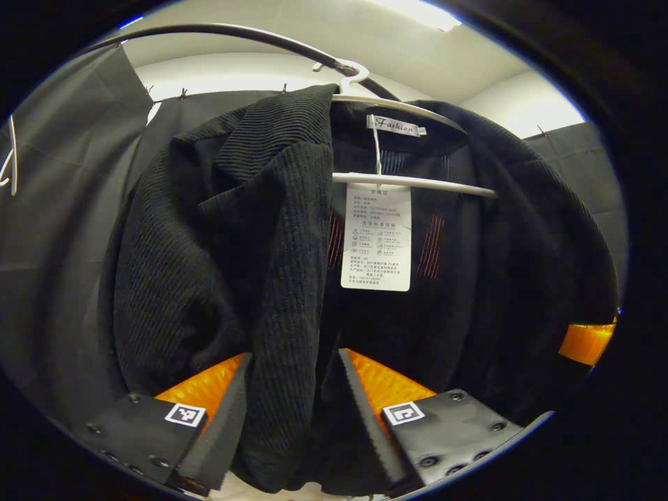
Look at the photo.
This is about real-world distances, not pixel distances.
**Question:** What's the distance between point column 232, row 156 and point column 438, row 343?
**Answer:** 21.0 cm

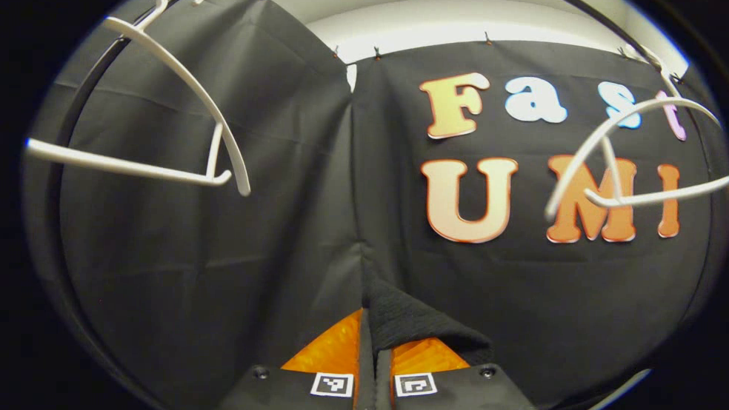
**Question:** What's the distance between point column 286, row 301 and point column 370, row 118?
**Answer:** 86.0 cm

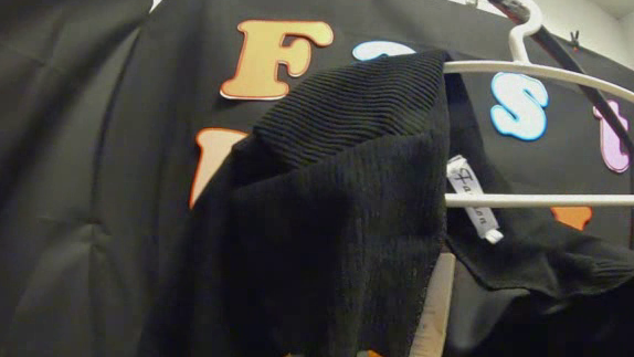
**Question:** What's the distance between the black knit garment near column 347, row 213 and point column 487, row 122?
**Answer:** 88.1 cm

